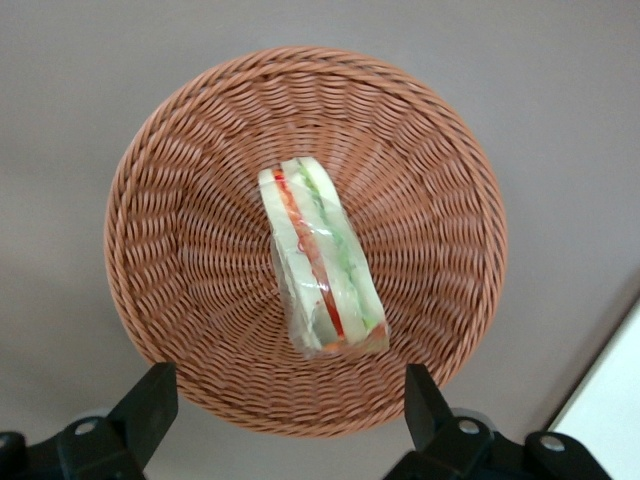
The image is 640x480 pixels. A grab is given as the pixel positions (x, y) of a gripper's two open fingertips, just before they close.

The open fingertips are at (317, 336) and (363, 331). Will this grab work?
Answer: No

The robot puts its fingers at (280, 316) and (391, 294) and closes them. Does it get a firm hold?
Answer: Yes

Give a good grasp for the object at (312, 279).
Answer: [[271, 298], [395, 284]]

